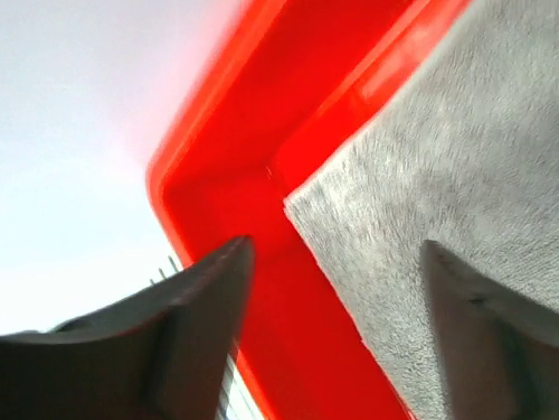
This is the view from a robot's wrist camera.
| forward gripper travel left to the red tray @ column 356, row 1 | 86 mm |
| fingertip distance (the grey cloth @ column 534, row 150) | 81 mm |
| the red tray @ column 356, row 1 offset left or right of the fingertips | right: 7 mm |
